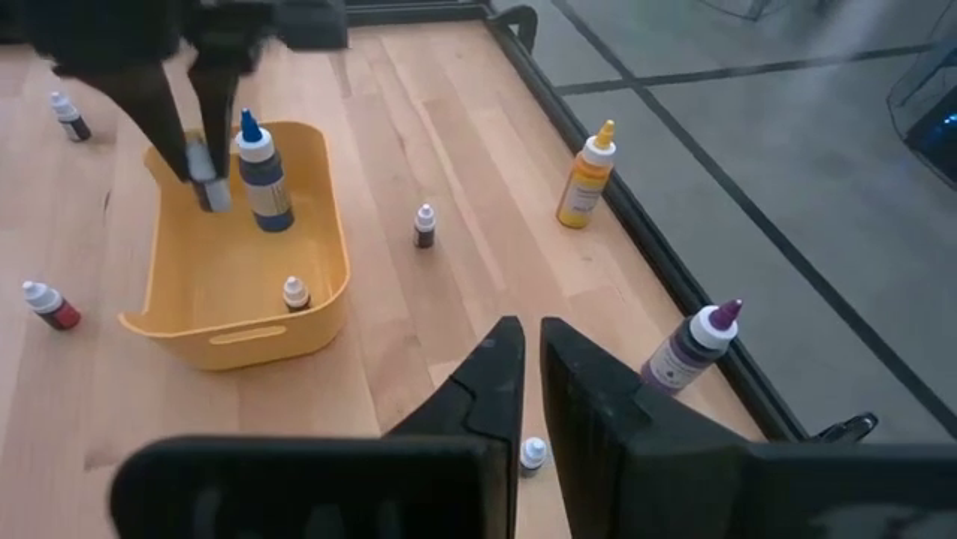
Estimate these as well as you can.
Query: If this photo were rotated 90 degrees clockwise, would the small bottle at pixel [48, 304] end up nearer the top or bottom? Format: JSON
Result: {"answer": "top"}
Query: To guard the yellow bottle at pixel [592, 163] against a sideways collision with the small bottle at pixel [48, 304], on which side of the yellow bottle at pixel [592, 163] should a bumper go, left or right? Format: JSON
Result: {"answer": "left"}
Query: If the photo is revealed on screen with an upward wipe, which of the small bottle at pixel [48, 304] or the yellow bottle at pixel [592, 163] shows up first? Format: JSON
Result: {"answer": "the small bottle"}
